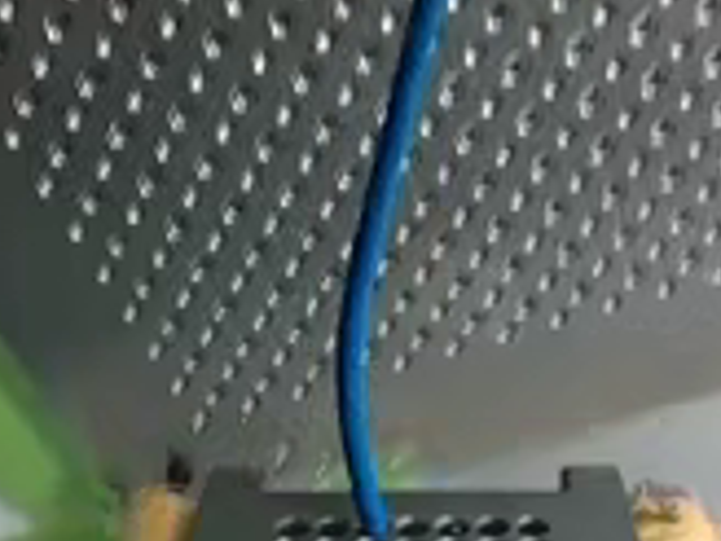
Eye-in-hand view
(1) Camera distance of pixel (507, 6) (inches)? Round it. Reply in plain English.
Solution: Pixel (507, 6) has a depth from the camera of 16 inches.
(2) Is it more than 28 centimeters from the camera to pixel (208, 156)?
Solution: Yes
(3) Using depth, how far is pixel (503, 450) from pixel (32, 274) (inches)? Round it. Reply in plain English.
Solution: Straight-line distance, pixel (503, 450) to pixel (32, 274): 8 inches.
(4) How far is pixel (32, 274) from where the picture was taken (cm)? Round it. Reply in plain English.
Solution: Pixel (32, 274) has a depth from the camera of 45 centimeters.
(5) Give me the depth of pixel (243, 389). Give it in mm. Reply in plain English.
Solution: The camera sees pixel (243, 389) at a depth of 490 millimeters.
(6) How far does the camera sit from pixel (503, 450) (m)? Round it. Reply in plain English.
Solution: The camera sees pixel (503, 450) at a depth of 0.52 meters.
